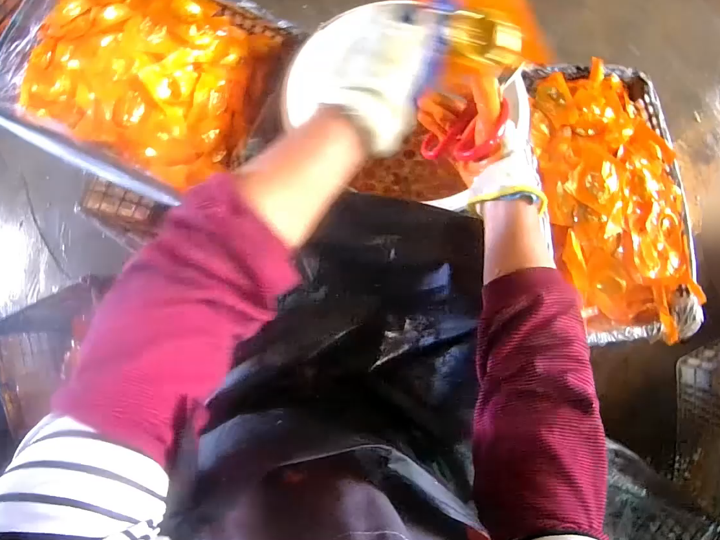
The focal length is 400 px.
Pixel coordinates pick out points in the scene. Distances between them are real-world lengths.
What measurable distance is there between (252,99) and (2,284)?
1.12 meters

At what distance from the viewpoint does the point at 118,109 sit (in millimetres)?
473

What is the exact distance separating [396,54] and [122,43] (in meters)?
0.46

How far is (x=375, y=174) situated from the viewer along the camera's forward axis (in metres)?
0.71

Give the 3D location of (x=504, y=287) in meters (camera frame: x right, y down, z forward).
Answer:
(0.115, 0.013, 0.301)

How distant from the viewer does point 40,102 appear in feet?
1.40

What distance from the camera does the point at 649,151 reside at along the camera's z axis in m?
0.51

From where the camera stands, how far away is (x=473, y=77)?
1.206 ft

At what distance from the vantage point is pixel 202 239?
0.23m

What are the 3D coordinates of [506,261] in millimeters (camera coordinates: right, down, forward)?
(124, -8, 322)

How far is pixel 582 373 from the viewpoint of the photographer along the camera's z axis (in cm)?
25.7

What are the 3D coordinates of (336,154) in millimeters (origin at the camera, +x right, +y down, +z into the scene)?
(-15, -78, 264)

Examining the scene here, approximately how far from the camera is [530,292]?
11.20 inches

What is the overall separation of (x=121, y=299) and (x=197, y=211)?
0.07 m

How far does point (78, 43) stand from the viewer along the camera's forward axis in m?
0.43
